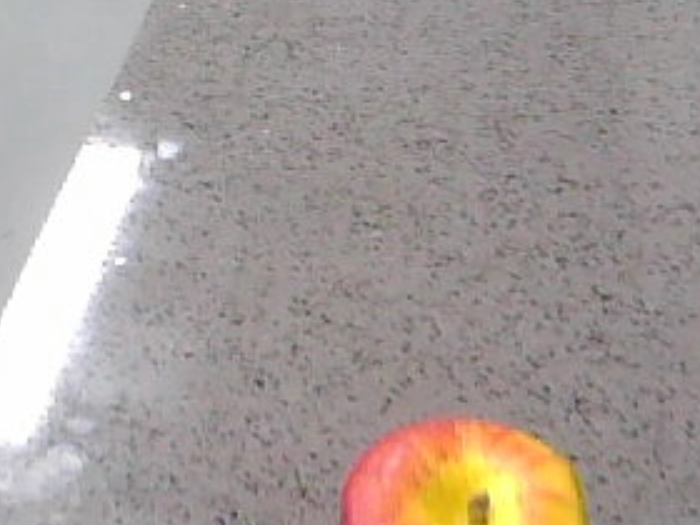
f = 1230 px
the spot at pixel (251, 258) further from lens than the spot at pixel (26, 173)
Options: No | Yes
No

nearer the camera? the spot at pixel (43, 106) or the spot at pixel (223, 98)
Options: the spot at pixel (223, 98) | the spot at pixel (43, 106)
the spot at pixel (223, 98)

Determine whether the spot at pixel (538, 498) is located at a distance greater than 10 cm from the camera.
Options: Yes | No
Yes

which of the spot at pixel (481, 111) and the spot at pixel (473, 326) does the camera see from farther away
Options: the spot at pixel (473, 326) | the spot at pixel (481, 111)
the spot at pixel (481, 111)

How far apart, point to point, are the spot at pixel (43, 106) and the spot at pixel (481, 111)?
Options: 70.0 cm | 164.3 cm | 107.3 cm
164.3 cm

